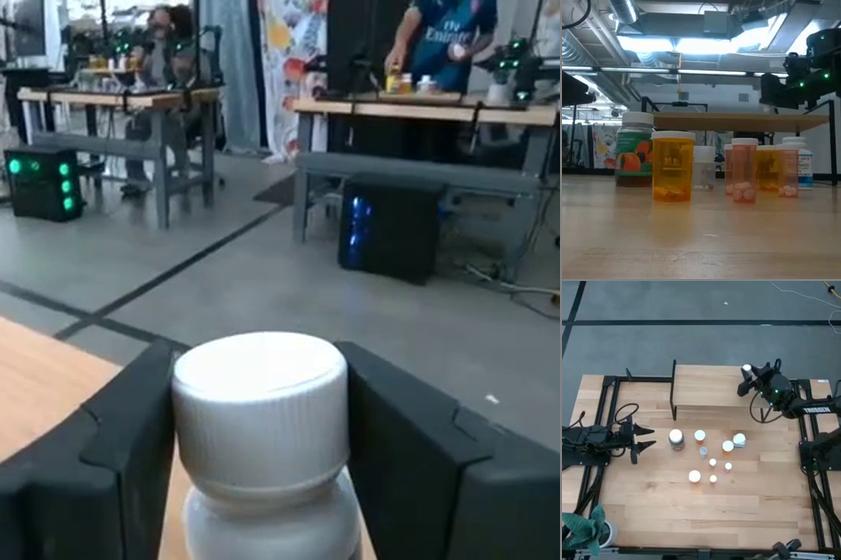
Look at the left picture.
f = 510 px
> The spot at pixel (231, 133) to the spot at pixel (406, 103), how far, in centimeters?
183.8
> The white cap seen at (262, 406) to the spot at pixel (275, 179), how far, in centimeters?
360.6
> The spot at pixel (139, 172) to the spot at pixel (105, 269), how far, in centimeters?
111.5
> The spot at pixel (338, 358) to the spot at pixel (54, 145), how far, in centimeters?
325.0
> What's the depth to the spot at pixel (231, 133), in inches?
149.3
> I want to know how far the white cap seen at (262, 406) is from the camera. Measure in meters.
0.078
